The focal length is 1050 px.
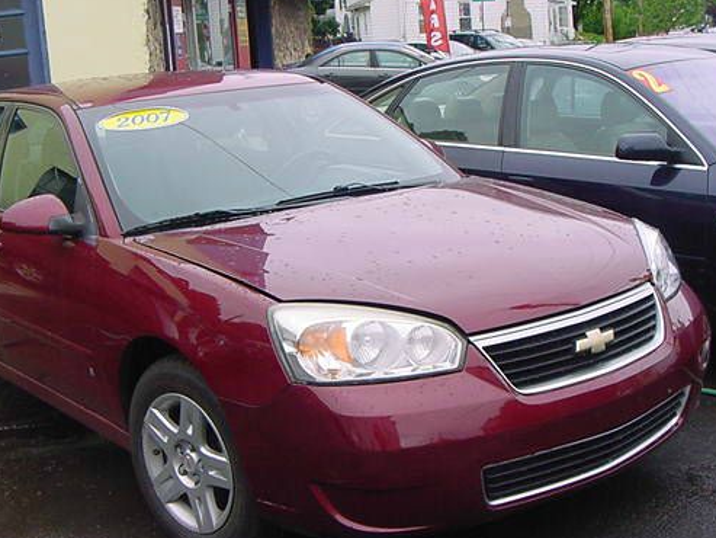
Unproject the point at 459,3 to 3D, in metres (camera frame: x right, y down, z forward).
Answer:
(5.01, -13.05, 51.34)

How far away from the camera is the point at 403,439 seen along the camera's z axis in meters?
2.96

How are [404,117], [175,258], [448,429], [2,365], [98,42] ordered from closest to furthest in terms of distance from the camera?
1. [448,429]
2. [175,258]
3. [2,365]
4. [404,117]
5. [98,42]

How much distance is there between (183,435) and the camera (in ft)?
11.5

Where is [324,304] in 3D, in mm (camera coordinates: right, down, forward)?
(-101, 107, 3150)

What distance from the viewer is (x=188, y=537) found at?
11.6ft

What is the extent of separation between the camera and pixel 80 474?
4.41 m

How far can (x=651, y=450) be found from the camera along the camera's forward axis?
11.4ft

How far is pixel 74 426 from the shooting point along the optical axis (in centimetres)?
503

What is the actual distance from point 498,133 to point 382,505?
133 inches

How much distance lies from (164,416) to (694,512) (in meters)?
1.87

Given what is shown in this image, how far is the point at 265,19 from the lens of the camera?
70.6 ft

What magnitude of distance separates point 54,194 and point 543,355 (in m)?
2.20

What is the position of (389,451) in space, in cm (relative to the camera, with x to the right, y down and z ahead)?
(9, 51, 295)

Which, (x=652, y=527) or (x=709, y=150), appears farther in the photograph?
(x=709, y=150)

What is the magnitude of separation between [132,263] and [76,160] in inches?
27.3

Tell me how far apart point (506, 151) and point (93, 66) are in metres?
4.46

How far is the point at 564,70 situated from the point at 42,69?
509 cm

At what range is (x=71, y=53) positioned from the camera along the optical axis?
887 cm

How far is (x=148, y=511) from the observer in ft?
13.1

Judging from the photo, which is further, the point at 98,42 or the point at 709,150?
the point at 98,42

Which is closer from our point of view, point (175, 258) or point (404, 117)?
point (175, 258)

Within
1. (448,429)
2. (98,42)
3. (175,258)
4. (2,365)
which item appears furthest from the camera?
(98,42)
